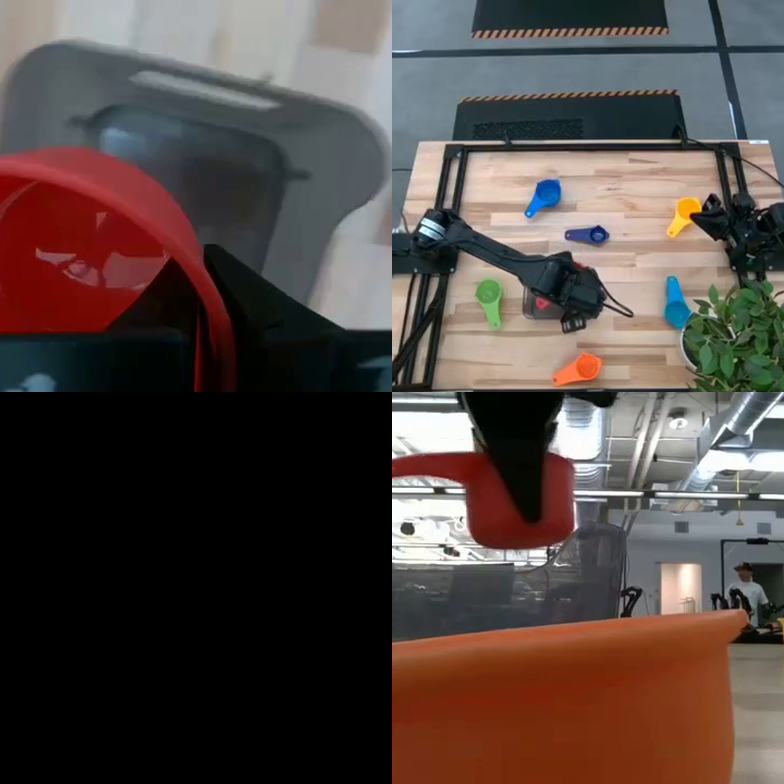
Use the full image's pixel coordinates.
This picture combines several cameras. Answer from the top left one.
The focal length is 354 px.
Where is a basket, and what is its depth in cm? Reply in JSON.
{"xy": [251, 163], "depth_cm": 20.0}
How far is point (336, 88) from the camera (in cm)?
19.3
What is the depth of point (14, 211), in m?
0.119
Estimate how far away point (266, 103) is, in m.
0.196
